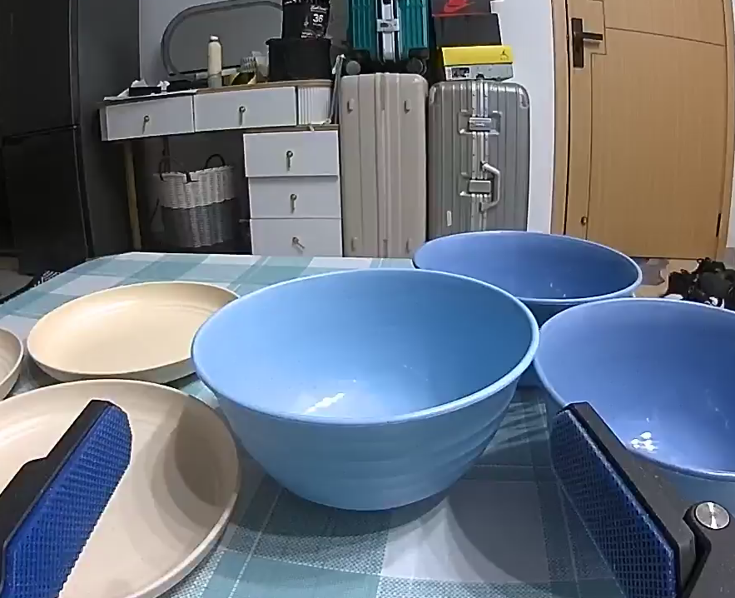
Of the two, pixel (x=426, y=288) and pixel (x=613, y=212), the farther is pixel (x=613, y=212).
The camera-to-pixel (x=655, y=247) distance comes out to 229.2 centimetres.
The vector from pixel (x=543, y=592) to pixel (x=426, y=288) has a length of 20.3 centimetres.
